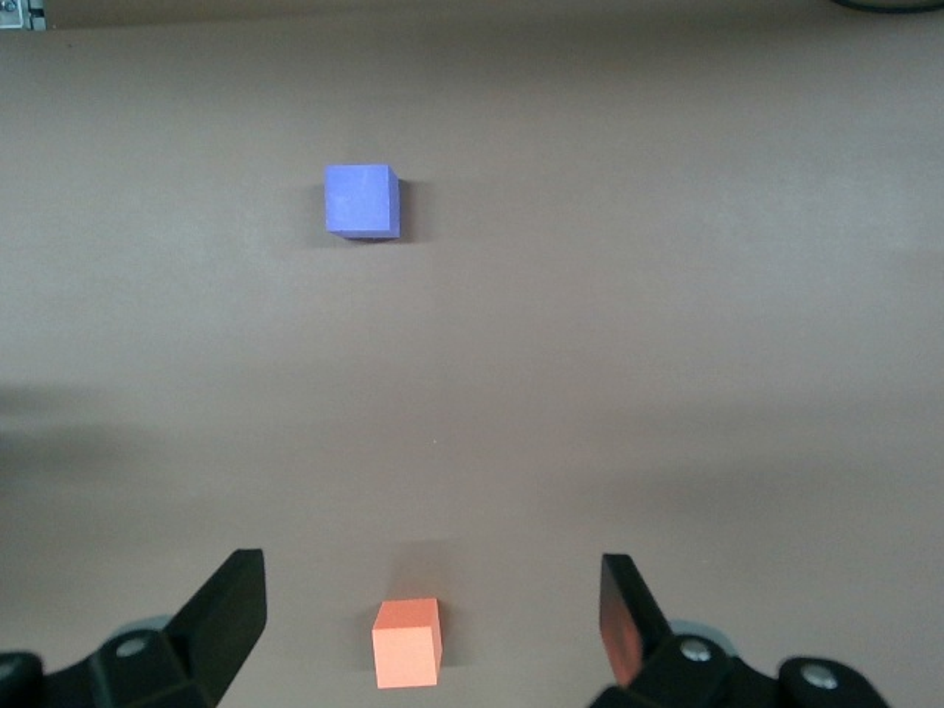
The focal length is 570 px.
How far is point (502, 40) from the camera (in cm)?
56.3
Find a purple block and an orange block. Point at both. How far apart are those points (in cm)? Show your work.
Purple block: pixel (362, 201), depth ≈ 52.2 cm
Orange block: pixel (409, 643), depth ≈ 56.8 cm
Difference in the image plane ≈ 43.1 cm
Depth difference = 56.8 - 52.2 = 4.6 cm
Total distance = √(difference in the image plane² + depth difference²) = √(43.1² + 4.6²) = 43.3 cm
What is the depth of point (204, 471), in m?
0.61
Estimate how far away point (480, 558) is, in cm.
61.7
